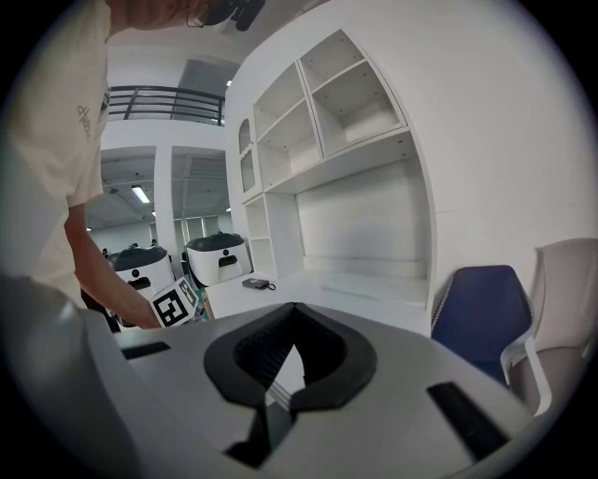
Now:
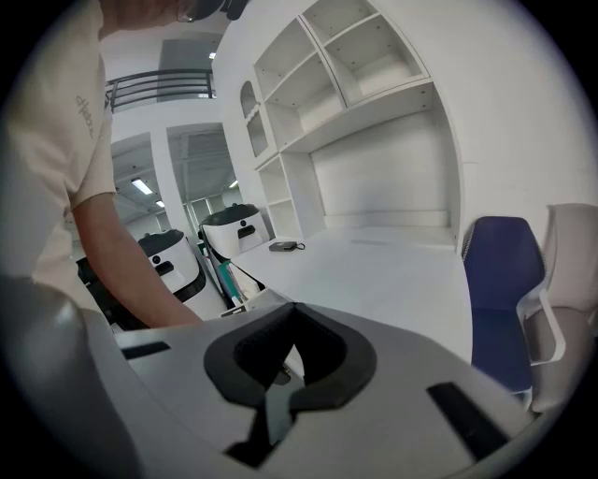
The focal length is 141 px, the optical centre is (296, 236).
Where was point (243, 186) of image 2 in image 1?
[234, 215]
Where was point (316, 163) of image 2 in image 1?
[300, 204]
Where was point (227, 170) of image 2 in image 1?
[224, 195]
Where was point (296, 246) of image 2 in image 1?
[268, 285]
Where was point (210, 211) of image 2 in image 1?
[203, 232]
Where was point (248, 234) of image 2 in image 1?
[229, 263]
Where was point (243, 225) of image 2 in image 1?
[225, 255]
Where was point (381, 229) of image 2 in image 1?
[356, 277]
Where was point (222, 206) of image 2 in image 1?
[216, 228]
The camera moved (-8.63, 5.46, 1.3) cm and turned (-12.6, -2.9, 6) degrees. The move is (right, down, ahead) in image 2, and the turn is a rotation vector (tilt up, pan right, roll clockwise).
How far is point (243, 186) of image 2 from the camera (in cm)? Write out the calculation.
Match in image 1: (234, 215)
Lens distortion: small
Corrected for the turn = (234, 215) rotated by (12.6, 2.9, -6) degrees = (236, 189)
Parallax in x = 236 - 243 = -7 px, too small to triangulate
Depth ≈ 169.3 cm
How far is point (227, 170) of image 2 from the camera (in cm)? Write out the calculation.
Match in image 1: (224, 195)
Lens distortion: too large to triangulate
Depth ≈ 413.0 cm
